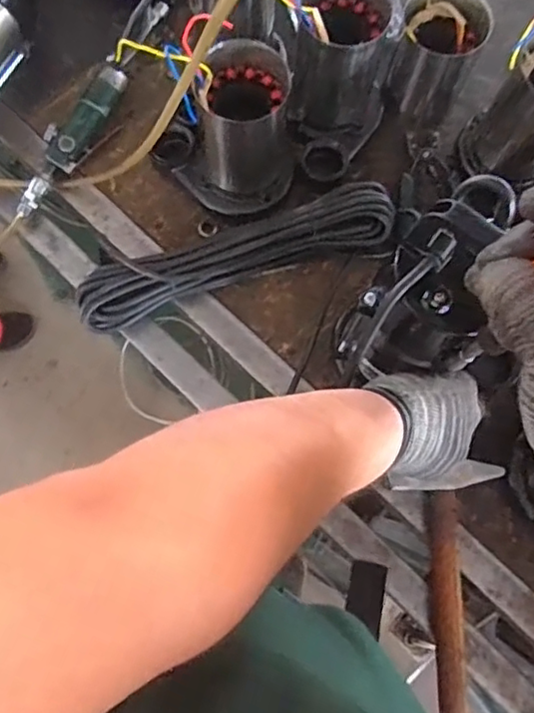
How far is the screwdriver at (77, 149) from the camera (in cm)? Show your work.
Opposite edges: (127, 76), (17, 214)
Actual size across the line of sight ≈ 21.5 cm
Apparent size = √((127 − 17)² + (214 − 76)²) = 176 px
Focal length ≈ 590 px
Depth = focal length × actual size / apparent size = 590 × 21.5 / 176 = 72.1 cm
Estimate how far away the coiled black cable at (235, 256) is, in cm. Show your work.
Opposite edges: (78, 304), (394, 207)
Actual size across the line of sight ≈ 37.2 cm
Apparent size = √((394 − 78)² + (304 − 207)²) = 331 px
Depth = focal length × actual size / apparent size = 590 × 37.2 / 331 = 66.3 cm
